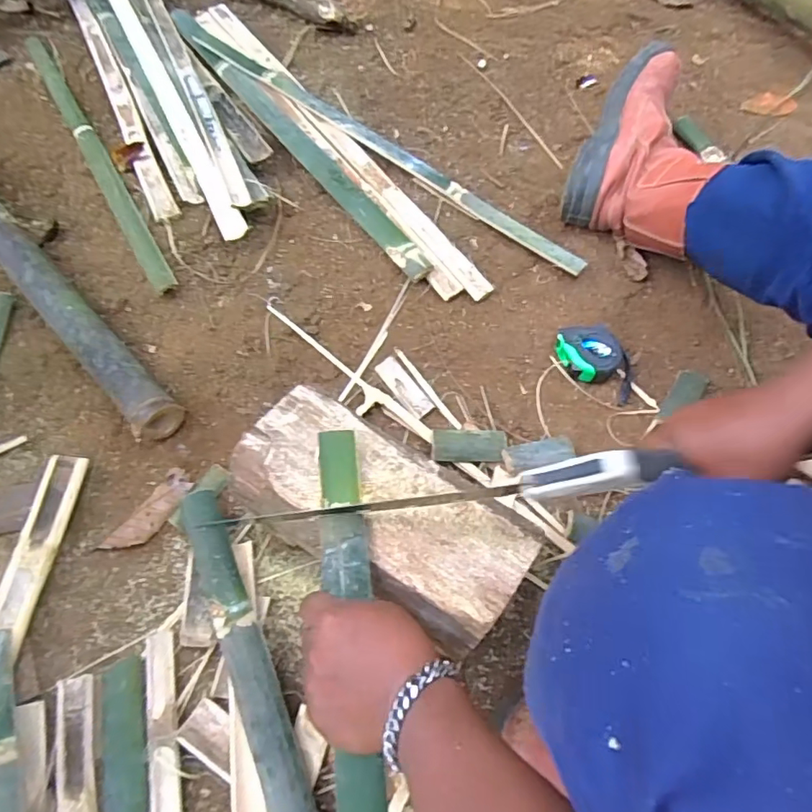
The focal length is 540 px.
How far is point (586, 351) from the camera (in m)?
0.646
